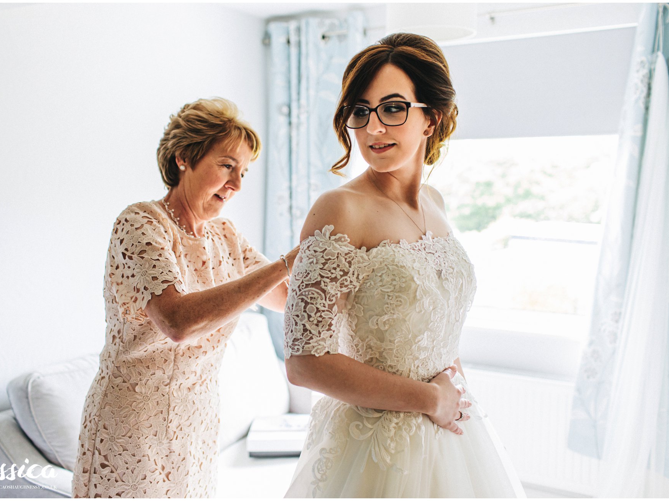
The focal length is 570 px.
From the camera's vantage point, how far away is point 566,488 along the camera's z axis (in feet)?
9.44

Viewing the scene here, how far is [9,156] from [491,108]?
236 cm

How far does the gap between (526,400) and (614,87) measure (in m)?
1.64

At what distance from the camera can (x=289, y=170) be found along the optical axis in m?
3.54

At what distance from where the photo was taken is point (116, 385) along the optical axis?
139 cm

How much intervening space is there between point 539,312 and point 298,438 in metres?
1.60

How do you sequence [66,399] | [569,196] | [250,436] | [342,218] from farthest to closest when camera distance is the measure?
[569,196] > [250,436] > [66,399] > [342,218]

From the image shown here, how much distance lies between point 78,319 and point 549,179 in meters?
2.53

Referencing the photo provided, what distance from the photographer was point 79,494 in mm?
1415

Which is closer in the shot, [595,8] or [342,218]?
[342,218]

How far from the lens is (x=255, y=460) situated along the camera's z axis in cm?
256

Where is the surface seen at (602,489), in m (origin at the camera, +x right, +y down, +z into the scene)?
(1.26, 1.13, 2.72)

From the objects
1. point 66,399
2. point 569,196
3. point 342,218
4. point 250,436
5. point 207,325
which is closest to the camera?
point 342,218

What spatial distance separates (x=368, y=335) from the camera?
1.08m

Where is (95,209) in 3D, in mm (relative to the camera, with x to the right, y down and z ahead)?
(-1041, -181, 2467)

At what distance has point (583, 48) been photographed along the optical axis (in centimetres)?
291

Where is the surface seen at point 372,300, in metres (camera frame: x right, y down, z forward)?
(0.07, 0.09, 1.06)

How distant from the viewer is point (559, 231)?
324 centimetres

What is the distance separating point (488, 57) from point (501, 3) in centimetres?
28

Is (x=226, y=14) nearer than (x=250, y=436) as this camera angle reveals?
No

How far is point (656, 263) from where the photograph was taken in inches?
104

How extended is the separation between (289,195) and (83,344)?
1555 mm

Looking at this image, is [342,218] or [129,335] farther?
[129,335]
